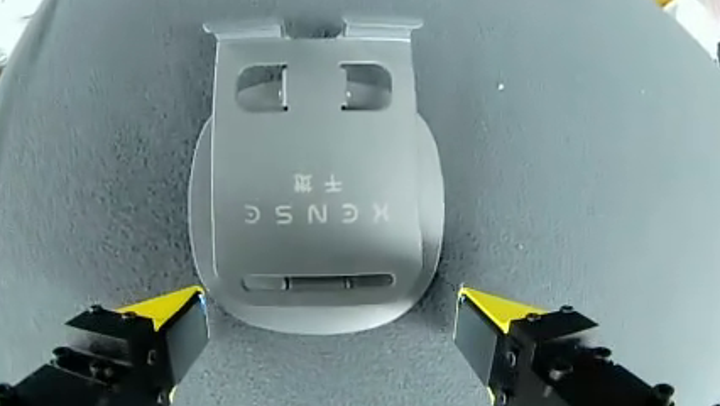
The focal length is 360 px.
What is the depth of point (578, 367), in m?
0.051
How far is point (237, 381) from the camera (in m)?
0.106
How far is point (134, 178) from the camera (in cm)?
11.1
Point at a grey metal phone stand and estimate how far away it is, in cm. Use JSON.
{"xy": [316, 192], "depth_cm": 9.6}
